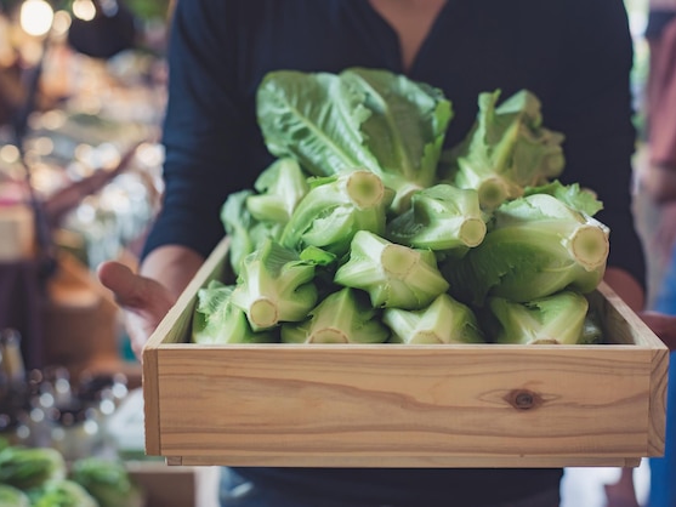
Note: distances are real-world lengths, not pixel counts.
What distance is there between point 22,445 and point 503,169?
5.09ft

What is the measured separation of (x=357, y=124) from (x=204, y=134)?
361 mm

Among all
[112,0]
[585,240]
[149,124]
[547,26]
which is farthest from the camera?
[149,124]

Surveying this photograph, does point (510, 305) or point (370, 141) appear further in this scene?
point (370, 141)

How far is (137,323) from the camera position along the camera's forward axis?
47.5 inches

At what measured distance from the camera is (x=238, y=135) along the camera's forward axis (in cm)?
154

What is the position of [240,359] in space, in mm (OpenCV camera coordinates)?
(-96, 105, 908)

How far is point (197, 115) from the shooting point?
1.50 metres

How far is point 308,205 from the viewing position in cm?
107

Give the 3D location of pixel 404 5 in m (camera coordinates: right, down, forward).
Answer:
(0.11, -0.40, 1.47)

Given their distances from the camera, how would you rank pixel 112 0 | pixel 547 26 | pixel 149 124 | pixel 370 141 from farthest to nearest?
pixel 149 124
pixel 112 0
pixel 547 26
pixel 370 141

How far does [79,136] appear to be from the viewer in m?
4.60

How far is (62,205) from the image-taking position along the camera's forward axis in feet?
11.1

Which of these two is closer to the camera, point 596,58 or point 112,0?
point 596,58

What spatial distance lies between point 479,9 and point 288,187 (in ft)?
1.57

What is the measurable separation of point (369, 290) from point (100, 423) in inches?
62.3

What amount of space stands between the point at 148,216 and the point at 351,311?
10.6 ft

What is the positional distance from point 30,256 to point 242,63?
73.3 inches

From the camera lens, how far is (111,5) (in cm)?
314

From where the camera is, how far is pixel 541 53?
57.7 inches

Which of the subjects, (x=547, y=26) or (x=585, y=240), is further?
(x=547, y=26)

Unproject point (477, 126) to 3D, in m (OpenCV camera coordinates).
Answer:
(0.20, -0.18, 1.31)

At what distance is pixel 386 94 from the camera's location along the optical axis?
131 cm
